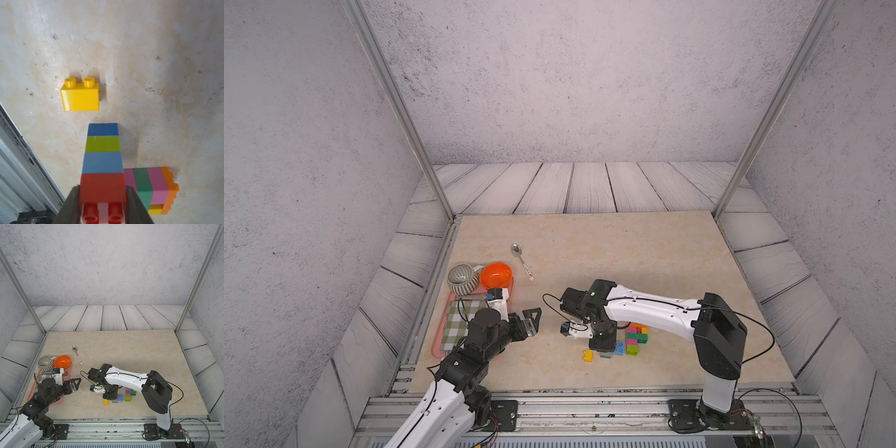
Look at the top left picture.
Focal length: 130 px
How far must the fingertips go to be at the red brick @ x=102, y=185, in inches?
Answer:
0.4
